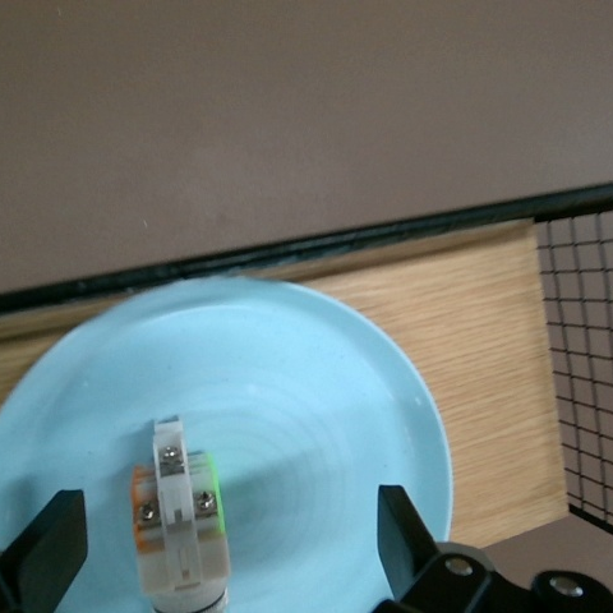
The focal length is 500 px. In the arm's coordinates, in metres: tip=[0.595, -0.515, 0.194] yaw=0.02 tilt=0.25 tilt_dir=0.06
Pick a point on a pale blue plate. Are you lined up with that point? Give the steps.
Pale blue plate: at (310, 411)
Spot straight below the gripper: (220, 465)
Error right in the image ≈ 0.040 m
Error up in the image ≈ 0.016 m
Image right, in the arm's axes = (cos(yaw), sin(yaw)) = (cos(0.02), sin(0.02)) = (1.000, 0.020)
Image up, in the arm's axes = (-sin(yaw), cos(yaw)) = (-0.020, 1.000)
Move = error right × image right + error up × image up = 0.040 × (1.000, 0.020) + 0.016 × (-0.020, 1.000) = (0.040, 0.017) m
Goal = tip + move = (0.595, -0.515) + (0.040, 0.017) = (0.635, -0.498) m
Length of the move = √(0.040² + 0.017²) = 0.043 m
Lined up (within 0.02 m)? 0.043 ≥ 0.02, so no
